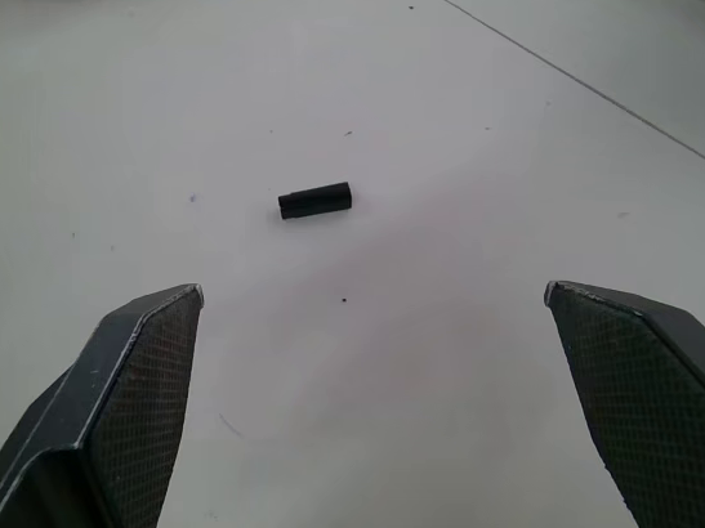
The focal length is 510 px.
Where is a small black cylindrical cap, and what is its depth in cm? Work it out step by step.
Pixel: (334, 197)
Edges: (279, 207), (350, 195)
Span in the image = √((350 − 279)² + (207 − 195)²) = 72 px
Real span ≈ 3.2 cm
Depth = focal length × real span ÷ span in the image = 510 × 3.2 ÷ 72 = 22.7 cm
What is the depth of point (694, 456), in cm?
6.3
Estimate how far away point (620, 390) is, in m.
0.08
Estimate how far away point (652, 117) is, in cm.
26.1
